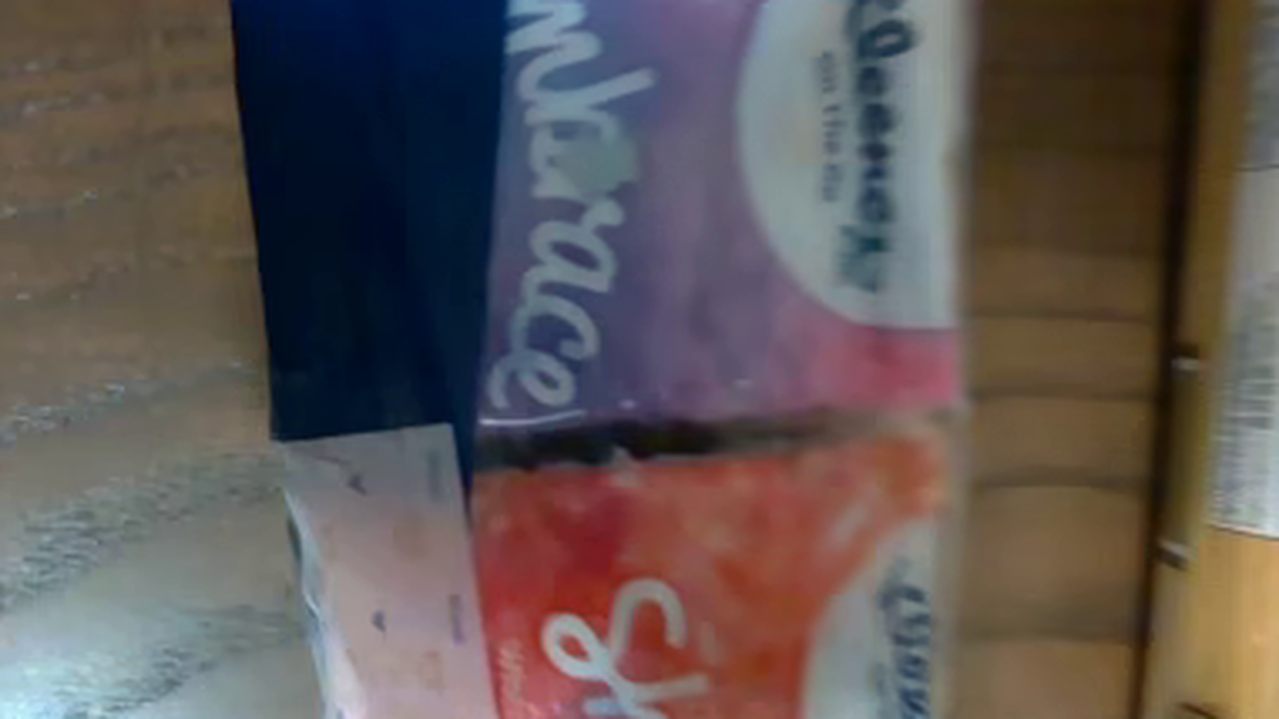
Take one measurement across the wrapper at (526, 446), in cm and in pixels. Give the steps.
Real size ≈ 6.5 cm
Edges: (280, 446), (961, 446)
Size in the image = 961 − 280 = 681 px
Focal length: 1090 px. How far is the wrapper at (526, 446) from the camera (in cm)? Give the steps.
Depth = focal length × real size ÷ size in the image = 1090 × 6.5 ÷ 681 = 10.4 cm
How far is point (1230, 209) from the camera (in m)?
0.14
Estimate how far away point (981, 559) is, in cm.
16.9
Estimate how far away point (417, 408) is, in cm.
9.8
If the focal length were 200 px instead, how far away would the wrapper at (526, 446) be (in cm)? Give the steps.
Depth = focal length × real size ÷ size in the image = 200 × 6.5 ÷ 681 = 1.9 cm
